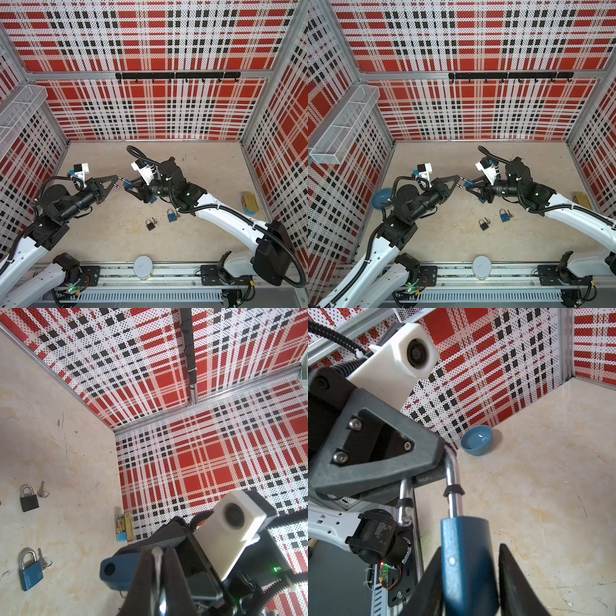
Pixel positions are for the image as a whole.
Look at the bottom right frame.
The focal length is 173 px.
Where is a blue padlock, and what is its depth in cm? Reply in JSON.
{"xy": [465, 561], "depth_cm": 6.7}
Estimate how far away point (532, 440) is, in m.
0.533
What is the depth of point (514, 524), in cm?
39.0
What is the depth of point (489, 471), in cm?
51.9
